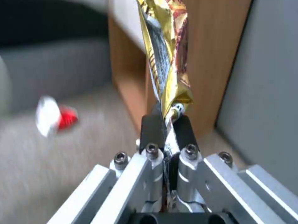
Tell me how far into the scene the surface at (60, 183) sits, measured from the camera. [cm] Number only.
47.7
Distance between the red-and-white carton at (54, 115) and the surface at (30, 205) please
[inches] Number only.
10.1
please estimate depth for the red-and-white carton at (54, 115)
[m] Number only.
0.595
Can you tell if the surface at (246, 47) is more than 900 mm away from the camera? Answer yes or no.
No.
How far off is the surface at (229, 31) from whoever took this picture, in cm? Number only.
43.5
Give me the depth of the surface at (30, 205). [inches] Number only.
16.6
